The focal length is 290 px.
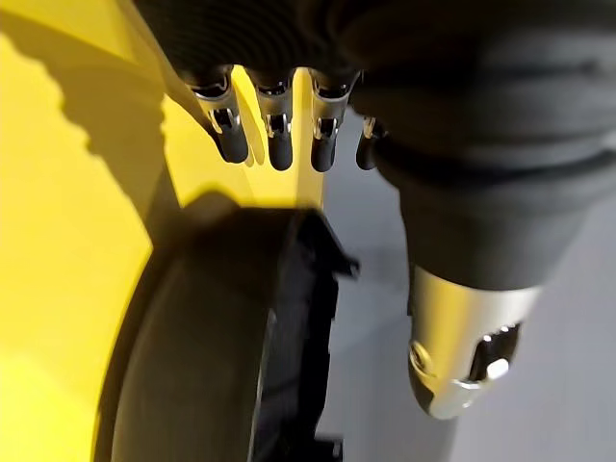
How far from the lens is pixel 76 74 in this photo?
0.353 feet

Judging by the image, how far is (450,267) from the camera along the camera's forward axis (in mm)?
73

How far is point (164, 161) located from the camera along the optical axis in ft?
0.492

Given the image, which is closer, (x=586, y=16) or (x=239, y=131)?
(x=586, y=16)

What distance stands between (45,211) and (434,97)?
13.3cm

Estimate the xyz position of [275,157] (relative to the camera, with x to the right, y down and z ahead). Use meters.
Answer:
(-0.021, -0.042, 0.148)

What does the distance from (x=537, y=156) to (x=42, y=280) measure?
6.18 inches

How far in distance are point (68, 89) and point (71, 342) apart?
0.101m

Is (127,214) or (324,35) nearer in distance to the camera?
(324,35)

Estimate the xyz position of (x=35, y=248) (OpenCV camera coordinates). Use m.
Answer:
(-0.103, 0.003, 0.106)

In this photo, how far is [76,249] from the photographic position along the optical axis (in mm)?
119

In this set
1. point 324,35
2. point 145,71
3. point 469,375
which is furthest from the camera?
point 145,71

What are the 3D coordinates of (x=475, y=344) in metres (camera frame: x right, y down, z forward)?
(0.046, 0.030, 0.085)

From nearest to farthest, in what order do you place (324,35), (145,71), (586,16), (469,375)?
1. (586,16)
2. (324,35)
3. (469,375)
4. (145,71)

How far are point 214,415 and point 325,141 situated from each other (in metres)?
0.137

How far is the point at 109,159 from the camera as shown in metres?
0.125

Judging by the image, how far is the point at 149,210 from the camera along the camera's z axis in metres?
0.147

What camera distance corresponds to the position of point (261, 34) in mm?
66

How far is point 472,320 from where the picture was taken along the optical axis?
0.080 m

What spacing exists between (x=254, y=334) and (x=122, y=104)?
117mm

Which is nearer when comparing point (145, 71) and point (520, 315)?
point (520, 315)

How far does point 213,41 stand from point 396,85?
0.157 feet

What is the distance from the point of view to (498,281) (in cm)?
6.9
